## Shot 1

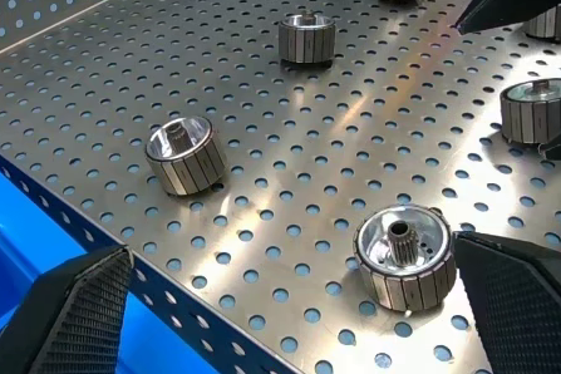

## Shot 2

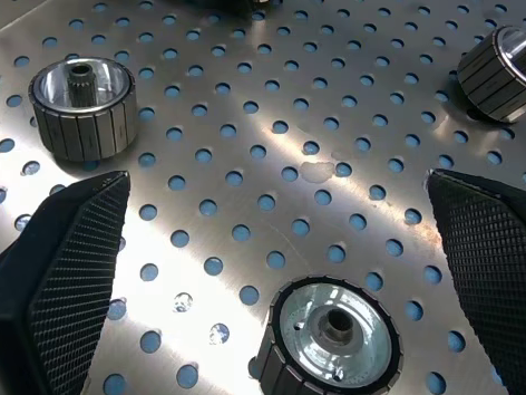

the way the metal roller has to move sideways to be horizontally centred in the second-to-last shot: right.
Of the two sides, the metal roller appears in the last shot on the left.
